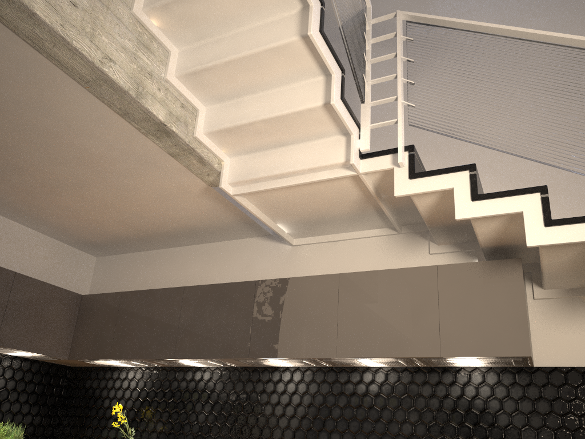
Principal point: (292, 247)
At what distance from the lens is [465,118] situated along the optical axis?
251cm

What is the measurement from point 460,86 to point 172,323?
95.4 inches

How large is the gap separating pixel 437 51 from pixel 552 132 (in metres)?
0.79

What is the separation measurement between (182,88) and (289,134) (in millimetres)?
629

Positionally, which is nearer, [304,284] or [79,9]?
[79,9]

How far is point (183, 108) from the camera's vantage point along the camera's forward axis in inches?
109

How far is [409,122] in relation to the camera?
8.66ft

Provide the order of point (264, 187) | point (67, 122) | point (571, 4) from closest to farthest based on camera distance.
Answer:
point (67, 122), point (264, 187), point (571, 4)

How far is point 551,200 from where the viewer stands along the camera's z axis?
3117 mm

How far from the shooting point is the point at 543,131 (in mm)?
2309

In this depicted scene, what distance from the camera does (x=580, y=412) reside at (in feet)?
8.71

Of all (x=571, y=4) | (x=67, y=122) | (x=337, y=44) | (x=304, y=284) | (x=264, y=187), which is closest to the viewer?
(x=67, y=122)

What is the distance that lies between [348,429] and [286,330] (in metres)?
0.72

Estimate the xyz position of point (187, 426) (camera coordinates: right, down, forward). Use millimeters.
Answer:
(-764, 1296, 3668)

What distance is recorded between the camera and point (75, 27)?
6.99ft

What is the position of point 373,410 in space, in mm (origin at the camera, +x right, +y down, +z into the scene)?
(503, 1005, 3124)

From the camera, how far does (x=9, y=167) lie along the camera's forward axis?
319cm

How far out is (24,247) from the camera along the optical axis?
13.4ft

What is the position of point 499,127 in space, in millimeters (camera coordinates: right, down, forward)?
(984, -570, 2411)

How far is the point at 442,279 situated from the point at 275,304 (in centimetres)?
107

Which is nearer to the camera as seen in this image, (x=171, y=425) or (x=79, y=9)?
(x=79, y=9)

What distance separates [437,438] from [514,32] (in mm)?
2232
